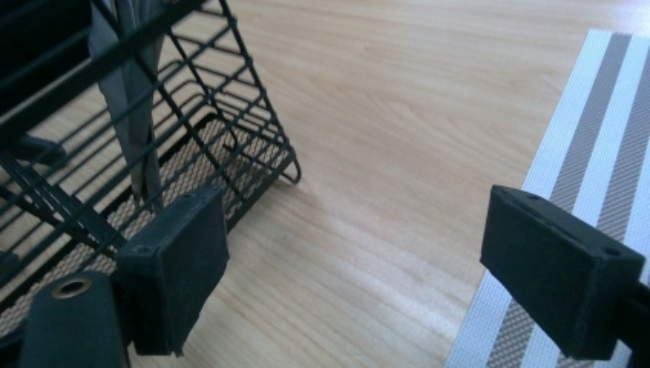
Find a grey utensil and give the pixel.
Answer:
(131, 92)

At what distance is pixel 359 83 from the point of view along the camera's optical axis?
268mm

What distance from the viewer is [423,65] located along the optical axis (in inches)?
10.43

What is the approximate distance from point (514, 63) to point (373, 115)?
113 millimetres

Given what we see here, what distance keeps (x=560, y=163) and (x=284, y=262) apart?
16.7cm

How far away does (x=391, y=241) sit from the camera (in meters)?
0.182

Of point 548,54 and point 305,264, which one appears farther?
point 548,54

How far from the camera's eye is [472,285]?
0.524ft

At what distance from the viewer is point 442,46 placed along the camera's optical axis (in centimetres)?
27.4

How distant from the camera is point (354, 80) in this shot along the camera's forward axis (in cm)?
27.2

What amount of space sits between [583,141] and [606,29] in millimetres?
120

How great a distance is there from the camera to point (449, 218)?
18.3 cm

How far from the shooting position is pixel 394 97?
24.9cm

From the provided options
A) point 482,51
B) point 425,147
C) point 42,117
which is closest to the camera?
point 42,117

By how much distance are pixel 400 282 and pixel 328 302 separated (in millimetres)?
38

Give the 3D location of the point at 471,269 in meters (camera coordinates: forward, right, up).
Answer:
(0.165, 0.074, -0.042)

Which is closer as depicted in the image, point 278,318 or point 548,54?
point 278,318

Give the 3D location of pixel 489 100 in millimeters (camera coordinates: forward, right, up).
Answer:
(229, 115, 58)

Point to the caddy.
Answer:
(190, 115)
